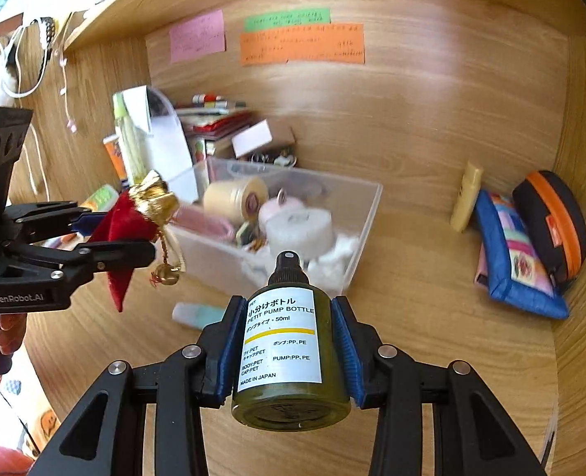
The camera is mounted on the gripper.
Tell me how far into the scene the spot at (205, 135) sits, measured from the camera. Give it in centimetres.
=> about 34.1 centimetres
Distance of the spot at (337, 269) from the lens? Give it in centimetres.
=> about 22.2 centimetres
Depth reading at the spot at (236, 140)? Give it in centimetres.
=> about 36.9 centimetres
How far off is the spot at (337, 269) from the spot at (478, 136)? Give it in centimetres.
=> about 28.4 centimetres
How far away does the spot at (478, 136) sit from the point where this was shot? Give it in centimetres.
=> about 26.7 centimetres
